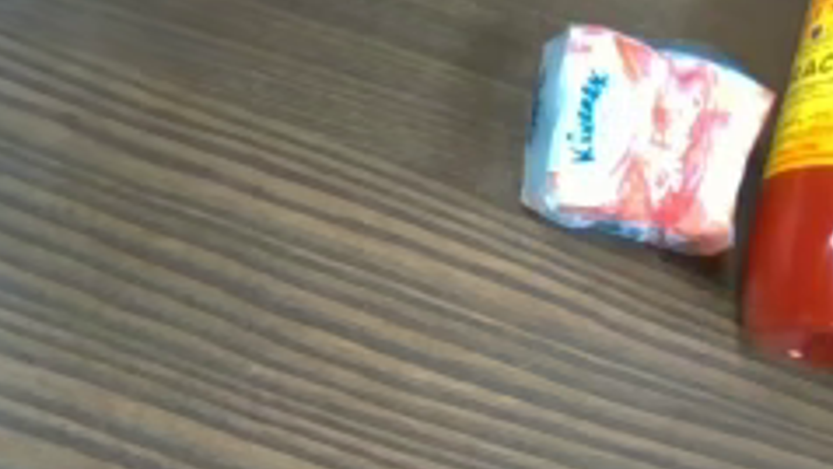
### If you kept only the pixel columns with index above width / 2, would the package still be visible?
yes

### If this photo were rotated a quarter turn anticlockwise, which part would the package end up in, top or bottom?
top

